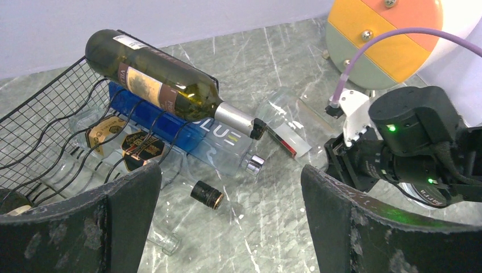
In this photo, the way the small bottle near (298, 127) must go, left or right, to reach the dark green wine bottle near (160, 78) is left.
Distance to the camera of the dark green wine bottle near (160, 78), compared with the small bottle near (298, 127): closer.
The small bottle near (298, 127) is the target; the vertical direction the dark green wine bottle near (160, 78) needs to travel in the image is down.
